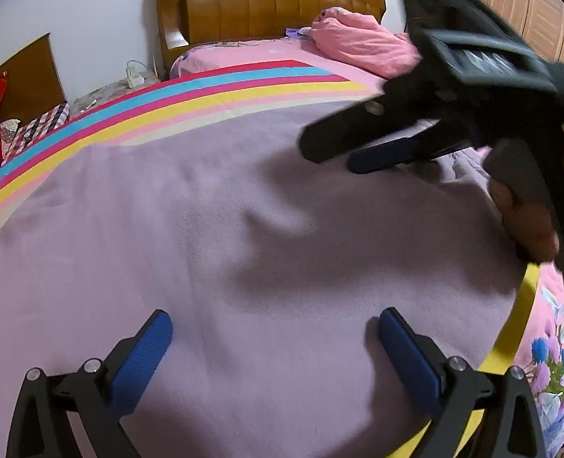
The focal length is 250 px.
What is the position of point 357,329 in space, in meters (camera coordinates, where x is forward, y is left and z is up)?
(0.107, -0.036, -0.047)

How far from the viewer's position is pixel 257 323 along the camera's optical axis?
108mm

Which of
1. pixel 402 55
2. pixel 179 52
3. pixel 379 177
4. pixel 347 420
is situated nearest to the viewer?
pixel 347 420

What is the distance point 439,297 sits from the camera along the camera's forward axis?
0.114 metres

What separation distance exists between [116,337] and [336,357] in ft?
0.353

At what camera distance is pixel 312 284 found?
4.79 inches

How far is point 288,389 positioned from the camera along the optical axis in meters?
0.088

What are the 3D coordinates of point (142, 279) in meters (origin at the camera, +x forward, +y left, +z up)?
(0.121, 0.077, -0.027)

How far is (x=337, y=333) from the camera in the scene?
0.106 m

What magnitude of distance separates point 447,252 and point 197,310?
14.8 centimetres

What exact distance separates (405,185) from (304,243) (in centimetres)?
9.5

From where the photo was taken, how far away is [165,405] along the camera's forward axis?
79mm

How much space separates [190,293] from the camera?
0.383 feet

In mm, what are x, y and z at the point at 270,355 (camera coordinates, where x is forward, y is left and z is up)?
(98, 5, -54)

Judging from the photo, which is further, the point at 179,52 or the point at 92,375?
the point at 179,52

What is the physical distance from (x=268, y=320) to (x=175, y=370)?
4.9 centimetres

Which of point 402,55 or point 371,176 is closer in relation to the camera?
point 371,176

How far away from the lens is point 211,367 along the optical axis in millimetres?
94

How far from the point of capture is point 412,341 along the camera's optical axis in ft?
0.265

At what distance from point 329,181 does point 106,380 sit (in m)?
0.170

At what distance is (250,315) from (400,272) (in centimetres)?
8.3

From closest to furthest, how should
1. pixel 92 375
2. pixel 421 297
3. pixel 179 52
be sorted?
pixel 92 375, pixel 421 297, pixel 179 52

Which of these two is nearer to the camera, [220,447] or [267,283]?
[220,447]
